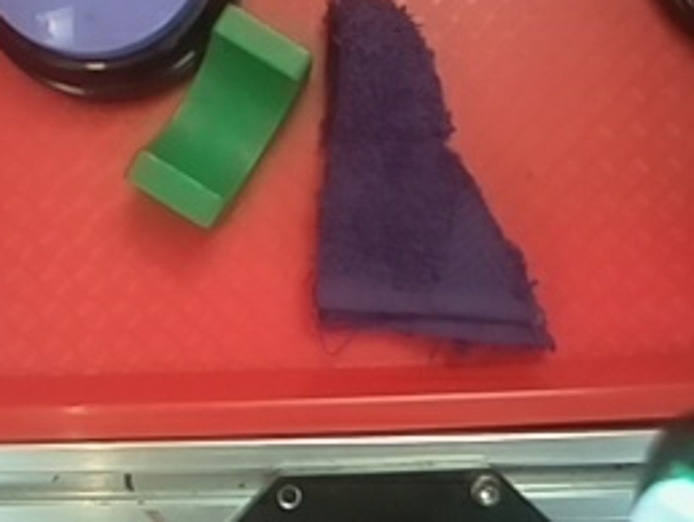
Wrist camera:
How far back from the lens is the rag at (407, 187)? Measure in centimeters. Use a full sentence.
Along the camera's viewing axis, the rag at (407, 187) is 27.8 cm out.
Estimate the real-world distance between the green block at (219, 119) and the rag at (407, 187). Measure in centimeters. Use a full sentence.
The 3D distance between the green block at (219, 119) and the rag at (407, 187) comes to 6.3 cm.
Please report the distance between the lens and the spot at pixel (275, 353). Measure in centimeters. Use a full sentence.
Relative to the camera, the spot at pixel (275, 353) sits at a depth of 28.7 cm.
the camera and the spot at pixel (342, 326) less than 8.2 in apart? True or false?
False.
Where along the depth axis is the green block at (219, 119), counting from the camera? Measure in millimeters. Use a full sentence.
The camera is separated from the green block at (219, 119) by 277 mm.
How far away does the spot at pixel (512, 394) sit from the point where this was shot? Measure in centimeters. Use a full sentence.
Measured from the camera, the spot at pixel (512, 394) is 28.5 cm away.
